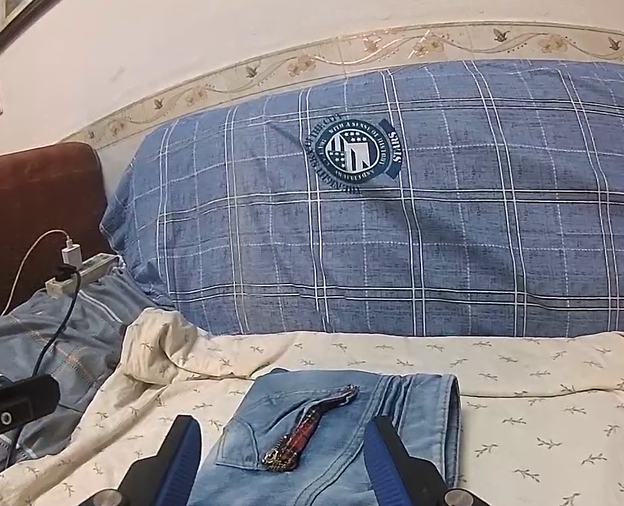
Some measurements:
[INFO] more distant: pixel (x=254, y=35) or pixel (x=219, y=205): pixel (x=254, y=35)
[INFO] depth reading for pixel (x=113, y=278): 74 centimetres
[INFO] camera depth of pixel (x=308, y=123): 66 centimetres
